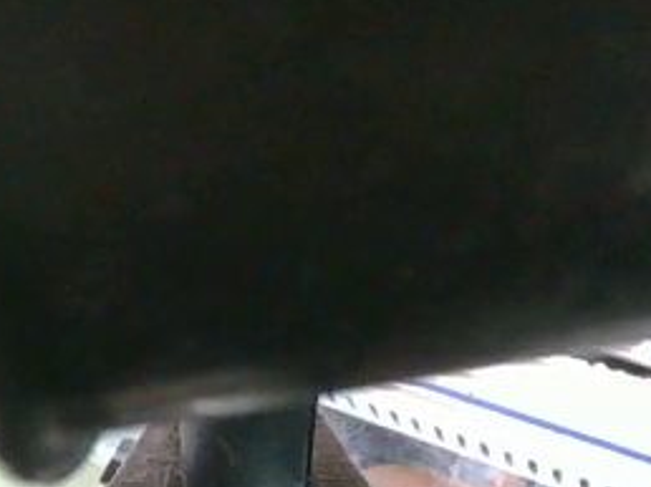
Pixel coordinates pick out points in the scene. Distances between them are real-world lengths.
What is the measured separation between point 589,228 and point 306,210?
0.017 meters

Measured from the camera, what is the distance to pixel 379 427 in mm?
489

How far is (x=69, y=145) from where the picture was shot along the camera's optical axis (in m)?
0.052

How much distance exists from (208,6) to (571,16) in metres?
0.019

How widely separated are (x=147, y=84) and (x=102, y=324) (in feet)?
0.049

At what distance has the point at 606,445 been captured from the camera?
0.388 m

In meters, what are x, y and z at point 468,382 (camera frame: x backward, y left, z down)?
(-0.399, -0.057, 0.056)

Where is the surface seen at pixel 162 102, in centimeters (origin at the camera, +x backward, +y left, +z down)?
(-5.1, 0.9, -0.7)

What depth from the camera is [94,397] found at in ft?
0.196

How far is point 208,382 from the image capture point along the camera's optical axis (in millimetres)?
61

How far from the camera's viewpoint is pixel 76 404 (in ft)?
0.195

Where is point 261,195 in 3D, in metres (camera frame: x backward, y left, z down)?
(-0.055, 0.004, -0.003)

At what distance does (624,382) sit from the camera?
0.339 metres

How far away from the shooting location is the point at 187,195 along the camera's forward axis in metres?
0.054

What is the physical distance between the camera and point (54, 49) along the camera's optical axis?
4.9 centimetres

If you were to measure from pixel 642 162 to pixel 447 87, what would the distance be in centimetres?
1.3
